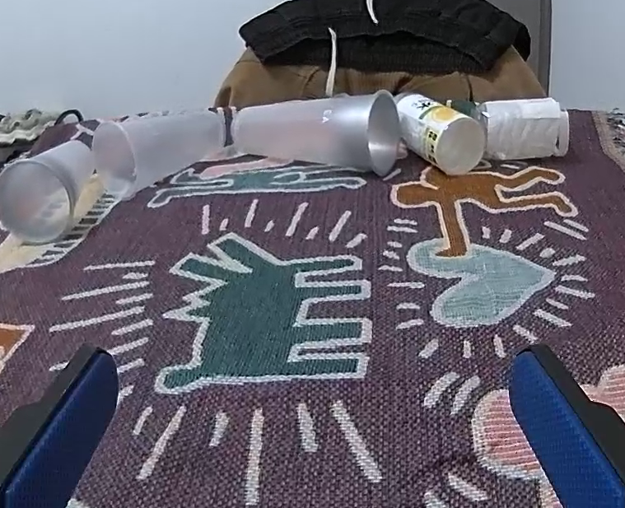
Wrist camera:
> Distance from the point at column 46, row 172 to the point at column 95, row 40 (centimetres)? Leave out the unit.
169.5
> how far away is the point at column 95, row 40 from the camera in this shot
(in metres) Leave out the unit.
1.788
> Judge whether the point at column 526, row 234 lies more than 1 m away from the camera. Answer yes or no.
no
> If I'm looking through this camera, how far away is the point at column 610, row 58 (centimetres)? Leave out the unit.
119.7
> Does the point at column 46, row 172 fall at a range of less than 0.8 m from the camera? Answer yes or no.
yes
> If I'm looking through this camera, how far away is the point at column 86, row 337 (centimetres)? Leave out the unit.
32.9
